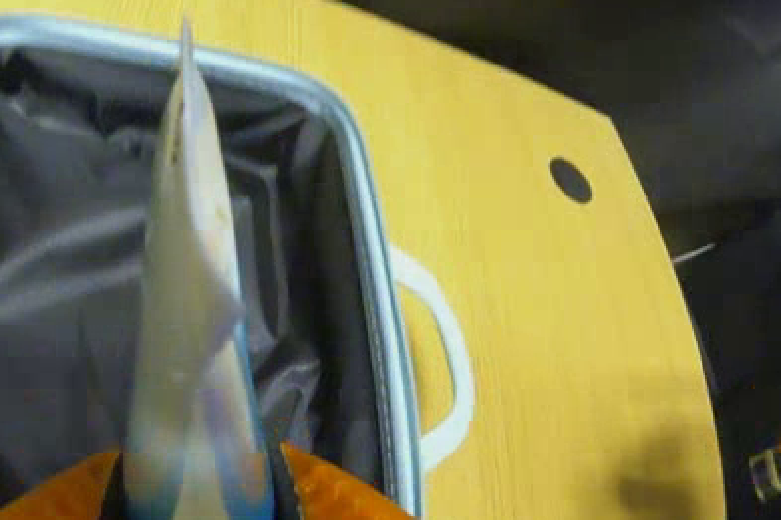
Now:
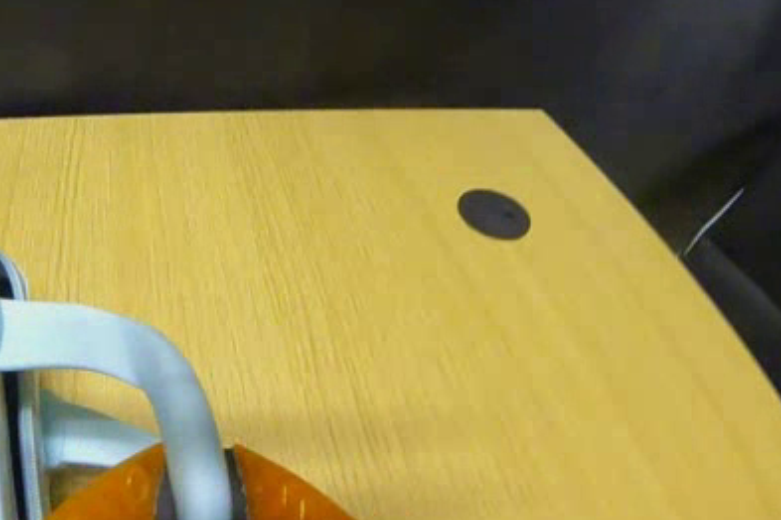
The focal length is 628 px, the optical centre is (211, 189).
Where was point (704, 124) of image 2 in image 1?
[716, 178]
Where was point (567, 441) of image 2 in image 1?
[573, 346]
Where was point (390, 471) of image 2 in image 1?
[476, 323]
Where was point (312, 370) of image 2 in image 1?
[443, 240]
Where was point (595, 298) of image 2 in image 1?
[609, 263]
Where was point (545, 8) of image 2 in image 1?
[652, 49]
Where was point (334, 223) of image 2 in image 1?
[468, 144]
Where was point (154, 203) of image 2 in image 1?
[352, 84]
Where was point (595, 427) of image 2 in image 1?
[590, 345]
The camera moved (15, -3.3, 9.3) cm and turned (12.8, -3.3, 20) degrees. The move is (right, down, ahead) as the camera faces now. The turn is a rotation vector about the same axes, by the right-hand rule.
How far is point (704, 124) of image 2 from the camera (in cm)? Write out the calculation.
In image 1: (716, 178)
Lens distortion: too large to triangulate
Depth ~ 48.1 cm
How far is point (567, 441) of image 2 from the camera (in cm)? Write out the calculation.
In image 1: (573, 346)
Lens distortion: too large to triangulate
Depth ~ 25.2 cm
